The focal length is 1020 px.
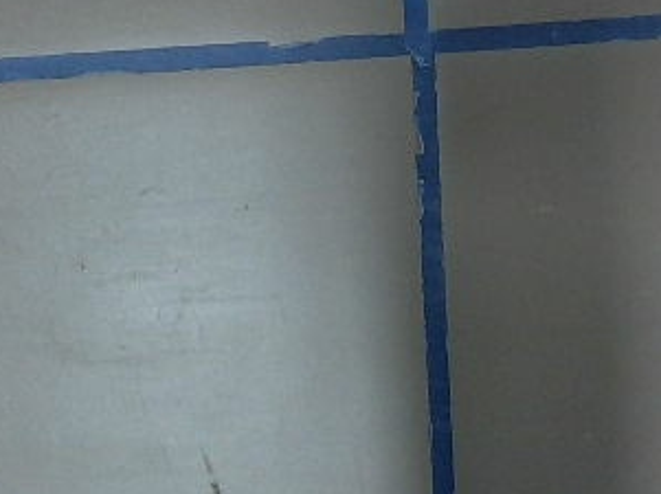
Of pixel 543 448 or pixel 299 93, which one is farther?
pixel 543 448

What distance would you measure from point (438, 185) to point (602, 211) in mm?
72

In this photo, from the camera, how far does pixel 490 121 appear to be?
0.43m

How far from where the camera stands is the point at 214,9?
422mm

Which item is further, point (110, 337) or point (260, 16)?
point (110, 337)

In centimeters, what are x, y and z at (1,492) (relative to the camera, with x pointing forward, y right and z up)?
(46.8, -15.0, -11.2)

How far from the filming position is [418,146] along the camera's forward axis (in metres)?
0.43

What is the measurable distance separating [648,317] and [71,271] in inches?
9.96

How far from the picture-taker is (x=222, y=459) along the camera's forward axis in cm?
46.2

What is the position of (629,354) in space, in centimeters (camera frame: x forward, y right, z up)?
(44.9, 13.2, -4.7)

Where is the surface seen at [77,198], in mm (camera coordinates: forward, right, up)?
(439, -109, 21)

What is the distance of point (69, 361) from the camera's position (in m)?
0.45

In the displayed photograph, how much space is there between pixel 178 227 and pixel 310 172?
0.203ft

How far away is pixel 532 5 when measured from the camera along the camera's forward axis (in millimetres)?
419

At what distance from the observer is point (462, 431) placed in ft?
1.50

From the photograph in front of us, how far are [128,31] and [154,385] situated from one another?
6.10 inches

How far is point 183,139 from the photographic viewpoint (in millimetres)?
433

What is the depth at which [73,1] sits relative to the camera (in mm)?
423

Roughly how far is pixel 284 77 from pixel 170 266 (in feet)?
0.32

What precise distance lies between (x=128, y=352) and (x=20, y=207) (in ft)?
0.26

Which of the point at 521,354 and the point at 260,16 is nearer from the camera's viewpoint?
the point at 260,16
